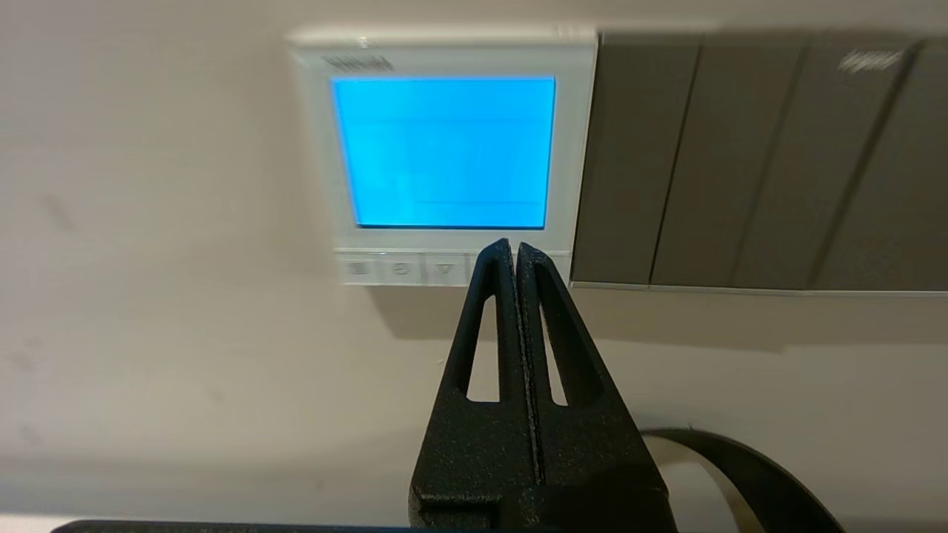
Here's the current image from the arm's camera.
> how wide the wall control panel is?
From the image, the width of the wall control panel is estimated at 8.4 centimeters.
> What is the distance between the camera and the wall control panel?
The camera is separated from the wall control panel by 13.5 centimeters.
> How long would a straight line from the wall control panel to the buttons be?
Straight-line distance, the wall control panel to the buttons: 7.6 centimeters.
> At what distance from the camera does the buttons appear?
In camera coordinates, the buttons has a depth of 18.0 centimeters.
